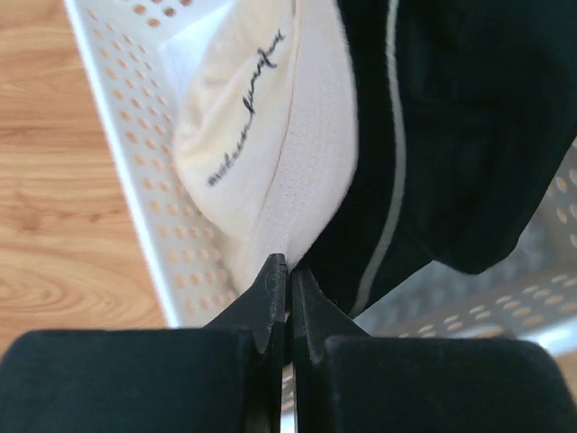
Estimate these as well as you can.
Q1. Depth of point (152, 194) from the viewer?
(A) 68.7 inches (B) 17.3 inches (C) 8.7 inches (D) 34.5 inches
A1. (C)

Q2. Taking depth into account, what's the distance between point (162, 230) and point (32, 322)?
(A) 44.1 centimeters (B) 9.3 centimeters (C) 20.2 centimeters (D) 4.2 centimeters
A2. (C)

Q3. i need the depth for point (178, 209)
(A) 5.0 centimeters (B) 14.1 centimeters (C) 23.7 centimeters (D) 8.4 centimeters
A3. (C)

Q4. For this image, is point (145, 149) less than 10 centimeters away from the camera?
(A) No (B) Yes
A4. (A)

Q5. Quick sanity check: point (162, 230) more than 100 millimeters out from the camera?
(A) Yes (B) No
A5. (A)

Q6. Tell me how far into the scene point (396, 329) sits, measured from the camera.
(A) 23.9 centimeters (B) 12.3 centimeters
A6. (A)

